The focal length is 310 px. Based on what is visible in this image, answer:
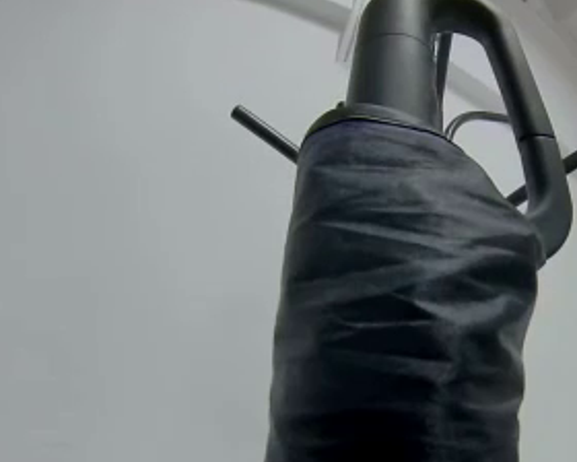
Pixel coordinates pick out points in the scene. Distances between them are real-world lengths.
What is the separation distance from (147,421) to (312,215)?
53.4 cm

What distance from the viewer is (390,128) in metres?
0.084

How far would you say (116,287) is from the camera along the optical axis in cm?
52.3

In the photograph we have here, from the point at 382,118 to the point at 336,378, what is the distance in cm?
7.1

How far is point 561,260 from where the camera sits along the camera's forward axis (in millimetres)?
787

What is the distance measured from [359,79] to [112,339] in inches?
21.36

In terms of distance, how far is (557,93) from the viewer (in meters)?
1.052

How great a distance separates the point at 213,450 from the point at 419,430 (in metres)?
0.532

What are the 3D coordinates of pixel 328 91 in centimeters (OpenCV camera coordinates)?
(8.4, -34.4, 76.8)

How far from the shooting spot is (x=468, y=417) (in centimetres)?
4.8

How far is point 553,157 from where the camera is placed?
9.0 centimetres

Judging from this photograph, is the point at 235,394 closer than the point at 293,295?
No

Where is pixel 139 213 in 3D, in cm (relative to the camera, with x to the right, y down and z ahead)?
(-26.6, -3.7, 57.5)

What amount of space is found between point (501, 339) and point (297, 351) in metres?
0.048

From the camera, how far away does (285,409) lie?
0.068 metres

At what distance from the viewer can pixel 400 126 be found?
85 millimetres

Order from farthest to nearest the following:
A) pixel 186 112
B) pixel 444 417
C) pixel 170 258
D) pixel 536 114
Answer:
pixel 186 112 → pixel 170 258 → pixel 536 114 → pixel 444 417

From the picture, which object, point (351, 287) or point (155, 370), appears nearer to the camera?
point (351, 287)

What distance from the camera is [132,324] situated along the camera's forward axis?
0.506m

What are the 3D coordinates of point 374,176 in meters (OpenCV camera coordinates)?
(0.021, -0.014, 0.077)

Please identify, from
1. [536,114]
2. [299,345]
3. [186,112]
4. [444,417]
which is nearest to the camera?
[444,417]

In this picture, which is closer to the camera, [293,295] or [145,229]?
[293,295]

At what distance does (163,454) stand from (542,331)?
0.987 m
